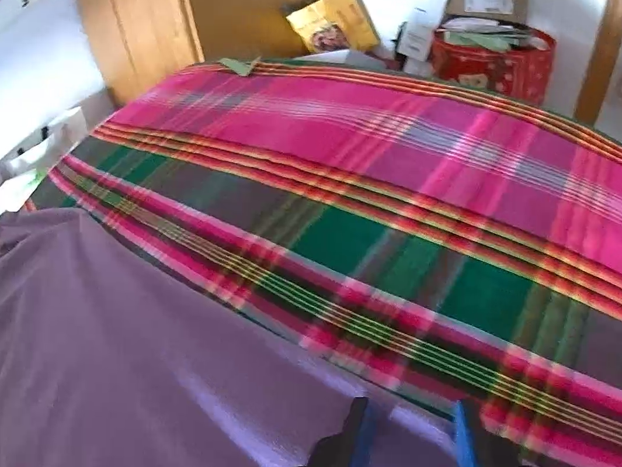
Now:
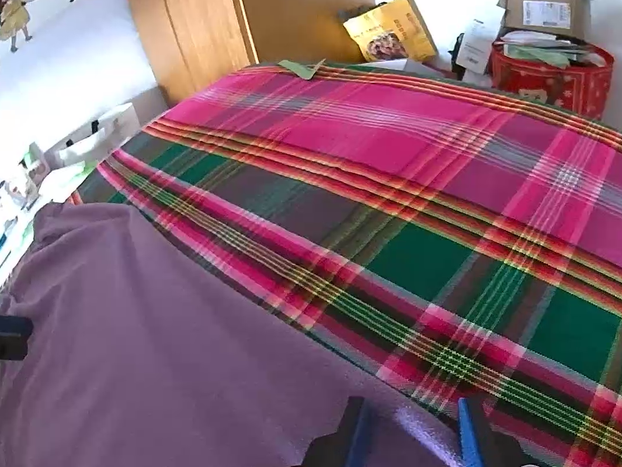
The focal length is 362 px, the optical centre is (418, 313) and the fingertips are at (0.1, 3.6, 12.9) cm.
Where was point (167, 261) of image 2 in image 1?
[117, 260]
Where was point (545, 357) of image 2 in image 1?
[456, 320]
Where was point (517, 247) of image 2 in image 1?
[432, 222]
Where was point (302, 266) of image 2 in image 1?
[233, 252]
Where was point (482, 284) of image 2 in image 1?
[396, 257]
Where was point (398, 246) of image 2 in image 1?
[318, 228]
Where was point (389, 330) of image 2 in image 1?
[310, 303]
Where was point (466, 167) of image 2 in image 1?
[388, 151]
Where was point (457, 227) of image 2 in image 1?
[375, 206]
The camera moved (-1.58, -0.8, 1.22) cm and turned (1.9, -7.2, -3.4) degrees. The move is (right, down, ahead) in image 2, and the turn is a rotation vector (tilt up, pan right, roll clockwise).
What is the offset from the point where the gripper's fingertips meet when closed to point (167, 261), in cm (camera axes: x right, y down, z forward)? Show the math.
In image 1: (117, 260)
Lens distortion: too large to triangulate
Depth by eye ≈ 17.6 cm
Right of the camera ≈ -15.0 cm
Down from the camera ≈ -3.1 cm
From the fingertips = (right, down, depth) - fingertips = (-15.0, -3.1, 17.6) - (0.1, 3.6, 12.9) = (-15.1, -6.7, 4.7) cm
Between the fingers? no
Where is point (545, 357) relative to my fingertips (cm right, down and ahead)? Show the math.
In image 1: (456, 320)
Lens distortion: too large to triangulate
Depth by eye ≈ 13.8 cm
Right of the camera ≈ 5.1 cm
Down from the camera ≈ 1.7 cm
From the fingertips = (right, down, depth) - fingertips = (5.1, 1.7, 13.8) - (0.1, 3.6, 12.9) = (5.0, -1.9, 0.9) cm
Between the fingers? maybe
